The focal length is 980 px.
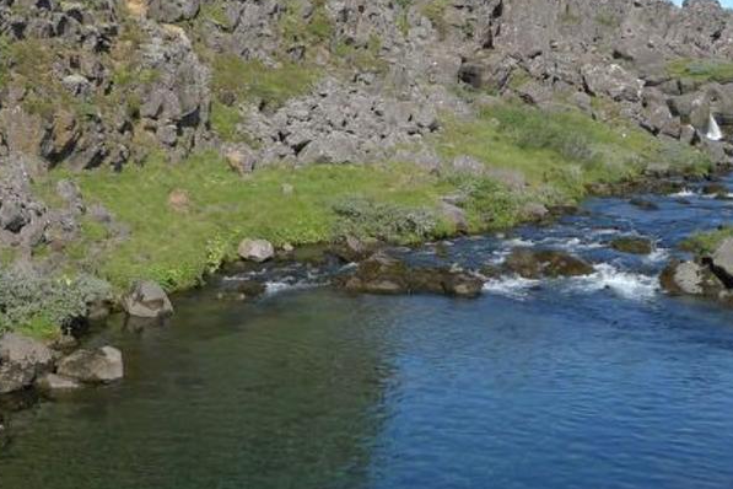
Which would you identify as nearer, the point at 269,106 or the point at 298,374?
the point at 298,374

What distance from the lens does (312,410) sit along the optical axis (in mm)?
36805

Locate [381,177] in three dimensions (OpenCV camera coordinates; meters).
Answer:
(1.01, -5.04, 73.91)

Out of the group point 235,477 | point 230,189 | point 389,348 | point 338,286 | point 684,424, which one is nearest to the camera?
point 235,477

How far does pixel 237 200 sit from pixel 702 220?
114ft

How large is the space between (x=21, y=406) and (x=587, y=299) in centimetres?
3091

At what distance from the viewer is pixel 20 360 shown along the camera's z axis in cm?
3754

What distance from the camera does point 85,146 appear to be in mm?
58192

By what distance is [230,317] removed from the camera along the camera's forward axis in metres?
47.4

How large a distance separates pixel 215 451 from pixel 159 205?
28340 mm

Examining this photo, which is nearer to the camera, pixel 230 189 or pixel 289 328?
pixel 289 328

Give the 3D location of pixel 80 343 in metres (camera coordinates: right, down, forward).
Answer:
(-12.48, 4.30, 42.09)

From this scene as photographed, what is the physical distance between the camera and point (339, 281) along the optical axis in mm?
54516

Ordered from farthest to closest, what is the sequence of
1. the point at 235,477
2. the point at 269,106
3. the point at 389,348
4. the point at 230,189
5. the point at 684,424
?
the point at 269,106 > the point at 230,189 > the point at 389,348 > the point at 684,424 > the point at 235,477

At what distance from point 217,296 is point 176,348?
8252 mm

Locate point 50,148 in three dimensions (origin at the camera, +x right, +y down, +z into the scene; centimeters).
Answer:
(-1846, -562, 5612)

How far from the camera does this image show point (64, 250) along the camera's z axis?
161ft

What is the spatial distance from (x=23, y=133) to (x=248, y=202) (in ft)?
49.7

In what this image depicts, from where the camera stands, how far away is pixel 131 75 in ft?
218

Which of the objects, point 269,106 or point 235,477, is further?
point 269,106

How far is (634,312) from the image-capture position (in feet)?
170

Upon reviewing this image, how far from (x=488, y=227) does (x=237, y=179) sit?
18.1 metres

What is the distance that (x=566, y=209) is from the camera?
7829cm
